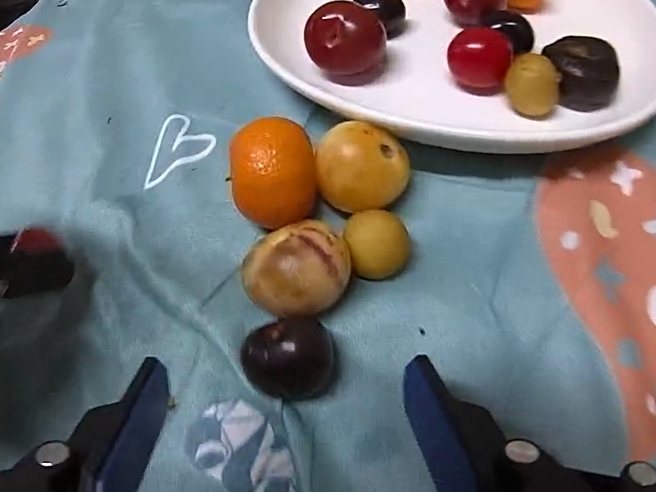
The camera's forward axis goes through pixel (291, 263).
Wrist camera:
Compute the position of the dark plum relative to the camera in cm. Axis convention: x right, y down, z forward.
(0.0, 3.4, 14.2)
